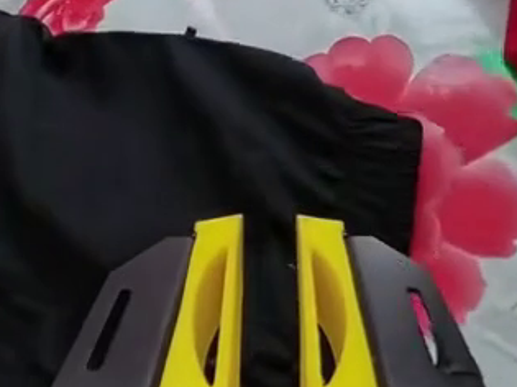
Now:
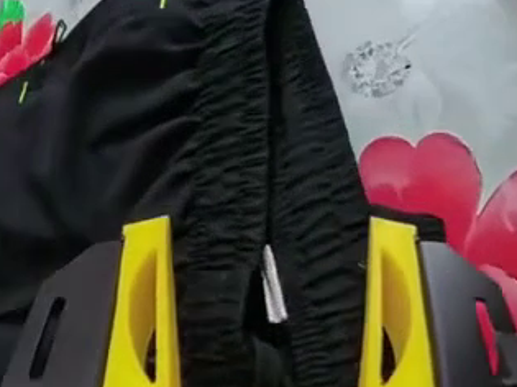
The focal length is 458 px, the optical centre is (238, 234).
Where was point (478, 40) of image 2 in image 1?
out of view
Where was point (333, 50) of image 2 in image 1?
out of view
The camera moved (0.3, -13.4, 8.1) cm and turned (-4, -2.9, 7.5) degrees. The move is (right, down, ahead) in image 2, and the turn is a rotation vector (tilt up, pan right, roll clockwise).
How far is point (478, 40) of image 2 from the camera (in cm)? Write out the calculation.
In image 1: out of view, so can't triangulate
Depth by eye ≈ 21.6 cm
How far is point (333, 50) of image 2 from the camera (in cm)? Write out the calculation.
In image 1: out of view, so can't triangulate
Depth by eye ≈ 25.2 cm
